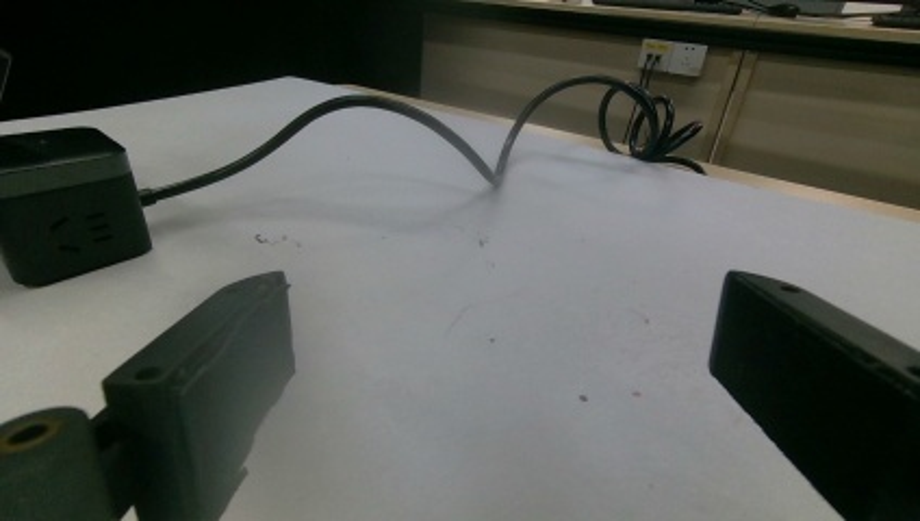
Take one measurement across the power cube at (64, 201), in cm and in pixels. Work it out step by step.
Physical span ≈ 7.2 cm
Edge pixels: (47, 131), (82, 273)
Apparent span = √((82 - 47)² + (273 - 131)²) = 146 px
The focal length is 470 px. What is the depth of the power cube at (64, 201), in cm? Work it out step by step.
Distance from the camera = focal length × physical span / apparent span = 470 × 7.2 / 146 = 23.2 cm
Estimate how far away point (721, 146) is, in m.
1.34
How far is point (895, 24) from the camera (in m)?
1.10
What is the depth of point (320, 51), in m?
1.22
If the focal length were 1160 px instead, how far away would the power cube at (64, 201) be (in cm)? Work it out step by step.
Distance from the camera = focal length × physical span / apparent span = 1160 × 7.2 / 146 = 57.2 cm
